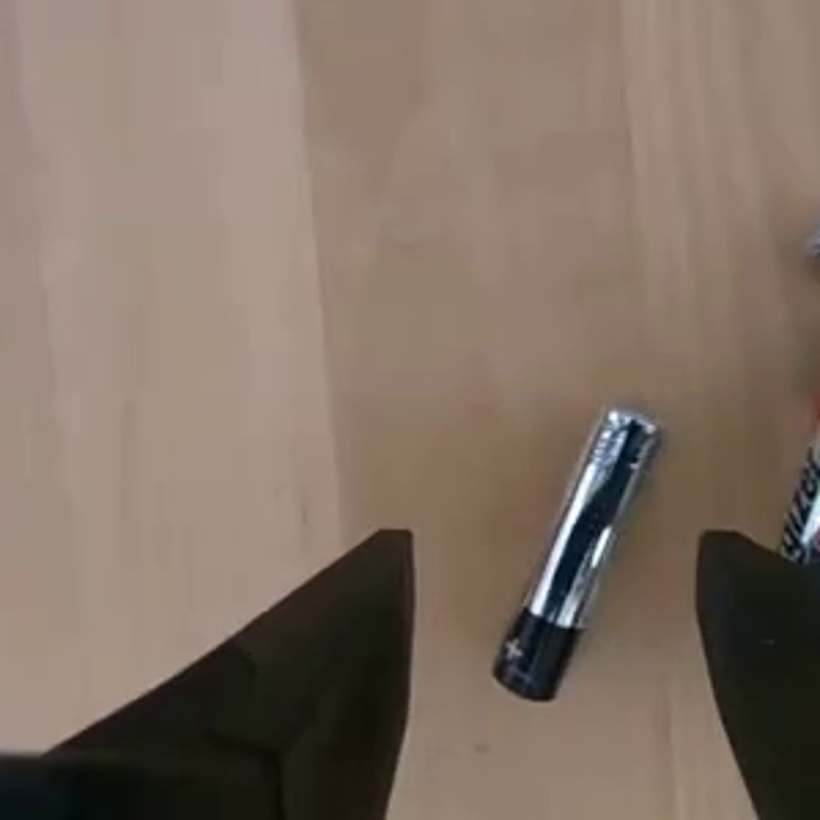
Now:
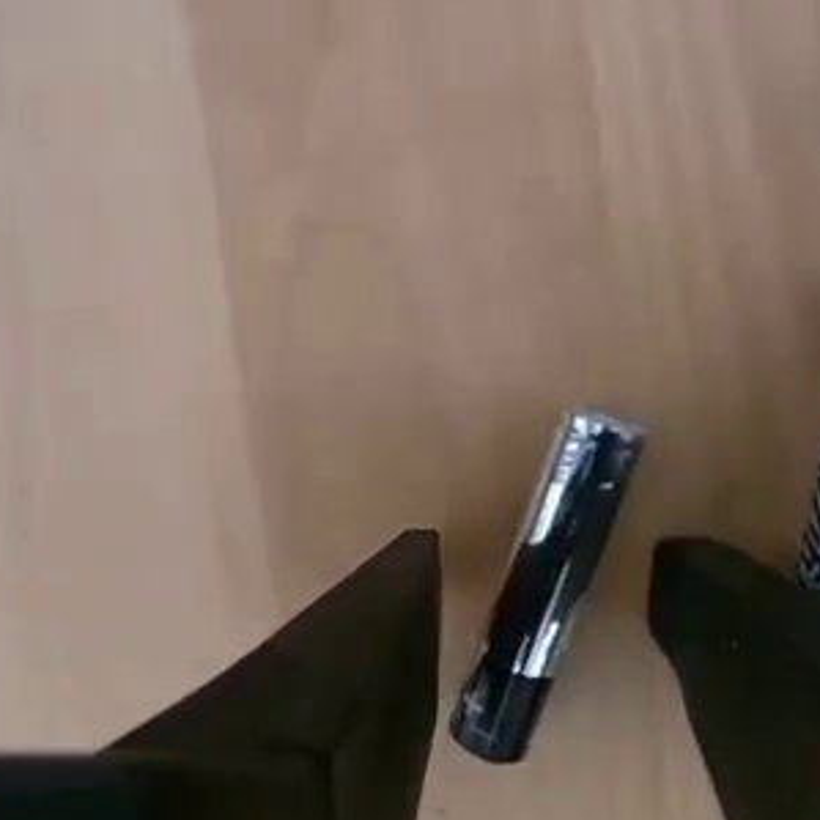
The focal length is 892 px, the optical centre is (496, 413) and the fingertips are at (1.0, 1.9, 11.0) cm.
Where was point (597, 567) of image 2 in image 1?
[622, 534]
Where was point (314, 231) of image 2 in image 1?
[396, 253]
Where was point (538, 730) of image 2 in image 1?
[567, 674]
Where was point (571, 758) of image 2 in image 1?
[594, 699]
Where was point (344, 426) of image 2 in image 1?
[422, 416]
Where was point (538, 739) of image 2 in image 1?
[567, 681]
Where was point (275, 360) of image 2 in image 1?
[356, 359]
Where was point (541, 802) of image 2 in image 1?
[567, 737]
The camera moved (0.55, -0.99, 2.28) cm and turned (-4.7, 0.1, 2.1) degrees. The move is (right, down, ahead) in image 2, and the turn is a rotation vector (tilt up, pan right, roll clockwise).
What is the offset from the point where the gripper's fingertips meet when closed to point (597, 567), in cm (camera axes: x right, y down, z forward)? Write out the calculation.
Match in image 1: (622, 534)
Lens distortion: small
With the camera's turn undone = (622, 534) rotated by (4.7, -0.1, -2.1) degrees = (622, 456)
Parallax in y = 456 - 567 = -111 px
Pixels from centre = 456 - 413 = 43 px
Depth = (focal length * move down - pixels from centre * move ahead) / parallax = (892 * (-0.99) - 43 * 2.28) / (-111) = (-883.08 - 98.04) / (-111) = -981.12 / (-111) = 8.8 cm
Right of the camera = (x - centre x) * depth / focal length = (597 - 496) * 8.8 / 892 = 1.0 cm
Down from the camera = (y - centre y) * depth / focal length = (567 - 413) * 8.8 / 892 = 1.5 cm
From the fingertips = (right, down, depth) - fingertips = (1.0, 1.5, 8.8) - (1.0, 1.9, 11.0) = (0.0, -0.4, -2.2) cm
Is that point where the fingertips would close? maybe
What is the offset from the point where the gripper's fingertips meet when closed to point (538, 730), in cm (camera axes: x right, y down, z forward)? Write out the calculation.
Match in image 1: (567, 674)
Lens distortion: small
With the camera's turn undone = (567, 674) rotated by (4.7, -0.1, -2.1) degrees = (572, 594)
Parallax in y = 594 - 730 = -136 px
Pixels from centre = 594 - 413 = 181 px
Depth = (focal length * move down - pixels from centre * move ahead) / parallax = (892 * (-0.99) - 181 * 2.28) / (-136) = (-883.08 - 412.68) / (-136) = -1295.76 / (-136) = 9.5 cm
Right of the camera = (x - centre x) * depth / focal length = (538 - 496) * 9.5 / 892 = 0.4 cm
Down from the camera = (y - centre y) * depth / focal length = (730 - 413) * 9.5 / 892 = 3.4 cm
From the fingertips = (right, down, depth) - fingertips = (0.4, 3.4, 9.5) - (1.0, 1.9, 11.0) = (-0.6, 1.5, -1.5) cm
Is that point where the fingertips would close? yes
